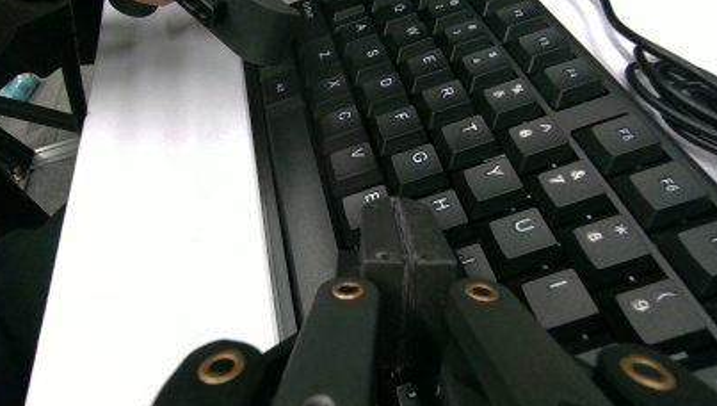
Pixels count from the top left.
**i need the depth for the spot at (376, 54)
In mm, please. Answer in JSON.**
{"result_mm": 156}

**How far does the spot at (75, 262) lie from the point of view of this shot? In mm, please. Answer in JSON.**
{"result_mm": 153}

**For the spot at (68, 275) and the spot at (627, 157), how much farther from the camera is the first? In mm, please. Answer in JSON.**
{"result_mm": 39}

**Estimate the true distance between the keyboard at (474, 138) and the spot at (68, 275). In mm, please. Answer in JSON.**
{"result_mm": 162}

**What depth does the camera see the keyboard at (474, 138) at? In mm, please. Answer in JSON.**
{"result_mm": 125}

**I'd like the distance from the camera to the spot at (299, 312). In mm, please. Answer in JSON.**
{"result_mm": 104}

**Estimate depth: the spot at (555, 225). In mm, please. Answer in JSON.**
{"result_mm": 109}

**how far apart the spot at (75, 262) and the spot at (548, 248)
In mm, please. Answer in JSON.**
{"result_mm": 172}

